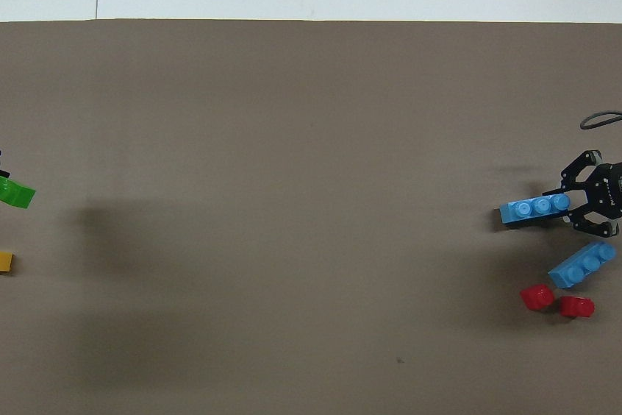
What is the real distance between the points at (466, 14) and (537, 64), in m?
0.153
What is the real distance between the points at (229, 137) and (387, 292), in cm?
38.2
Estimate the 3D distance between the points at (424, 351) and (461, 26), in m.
0.572
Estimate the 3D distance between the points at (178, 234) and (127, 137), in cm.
19.5
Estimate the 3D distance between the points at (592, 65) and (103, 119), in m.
0.864
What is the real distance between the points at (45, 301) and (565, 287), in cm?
86.3
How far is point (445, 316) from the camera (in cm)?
84.2
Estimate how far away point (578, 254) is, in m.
0.832
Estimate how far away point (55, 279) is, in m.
0.845
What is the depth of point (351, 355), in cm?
83.8
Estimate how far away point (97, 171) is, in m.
0.870
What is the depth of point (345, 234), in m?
0.856
